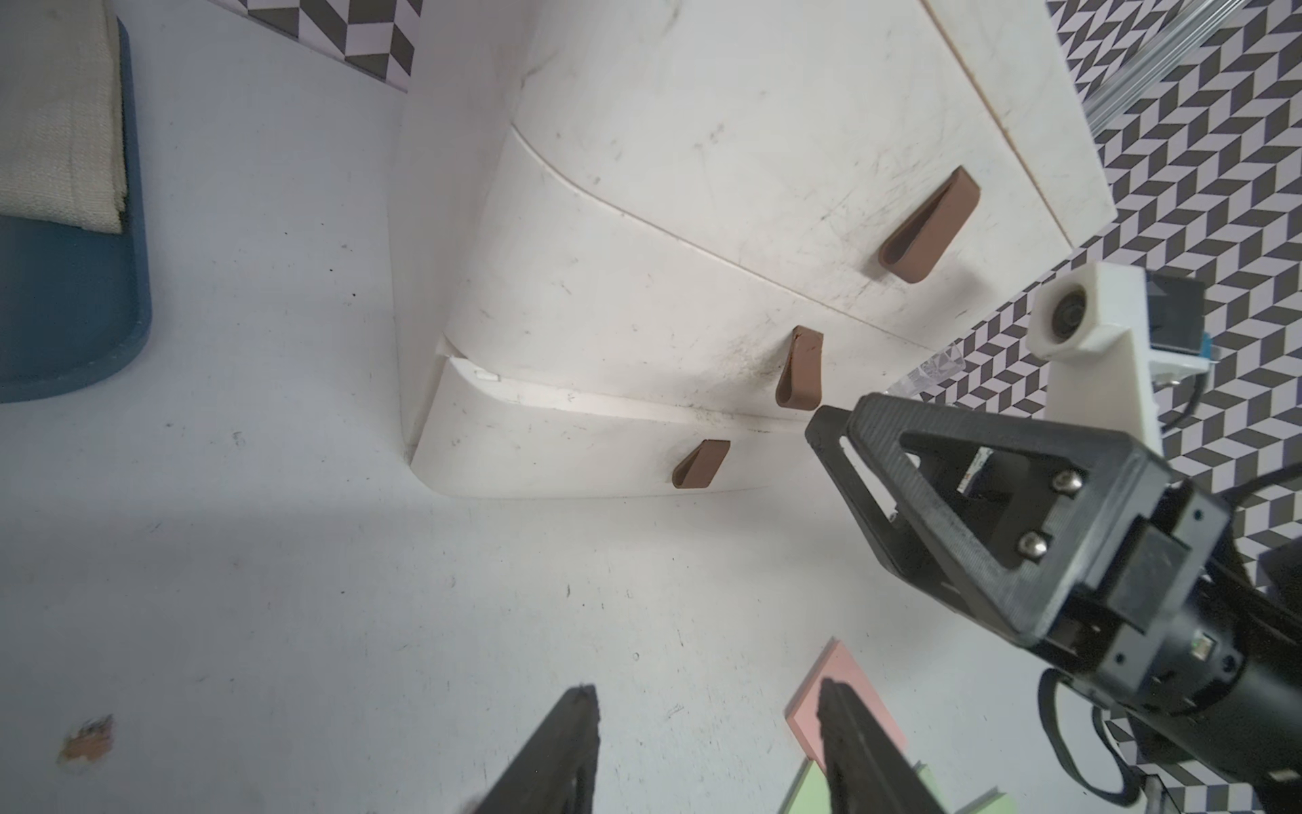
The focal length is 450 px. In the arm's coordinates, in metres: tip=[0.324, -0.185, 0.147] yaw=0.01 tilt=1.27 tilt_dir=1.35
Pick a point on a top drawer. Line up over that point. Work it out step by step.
Top drawer: at (770, 125)
Where the gripper would land: (494, 775)
Error right in the picture ≈ -0.022 m (as if seen from straight overhead; perspective puts the point's pixel right of the landing spot)
Error up in the picture ≈ 0.109 m
Picture right, in the arm's axes = (cos(yaw), sin(yaw)) = (cos(0.01), sin(0.01)) = (1.000, 0.010)
Picture up, in the arm's axes = (-sin(yaw), cos(yaw)) = (-0.010, 1.000)
Move = error right × picture right + error up × picture up = -0.022 × (1.000, 0.010) + 0.109 × (-0.010, 1.000) = (-0.023, 0.109) m
Goal = tip + move = (0.324, -0.185) + (-0.023, 0.109) = (0.301, -0.076) m
Length of the move = √((-0.023)² + 0.109²) = 0.111 m
Already lined up (within 0.02 m)? 0.111 ≥ 0.02, so no
